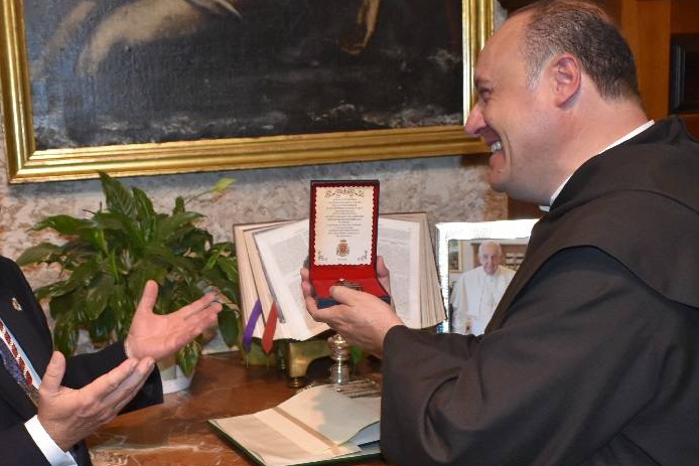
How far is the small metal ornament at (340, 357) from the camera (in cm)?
307.8
